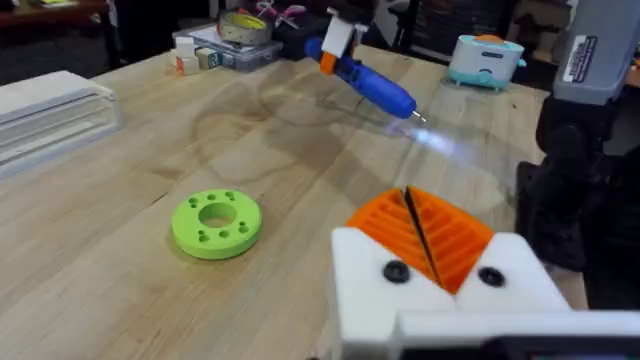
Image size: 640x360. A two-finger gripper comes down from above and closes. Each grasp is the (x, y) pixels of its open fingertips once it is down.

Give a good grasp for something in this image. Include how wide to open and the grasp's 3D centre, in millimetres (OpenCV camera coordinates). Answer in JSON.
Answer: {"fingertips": [[168, 226], [213, 225]], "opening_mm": 44, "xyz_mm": [-129, 43, 375]}

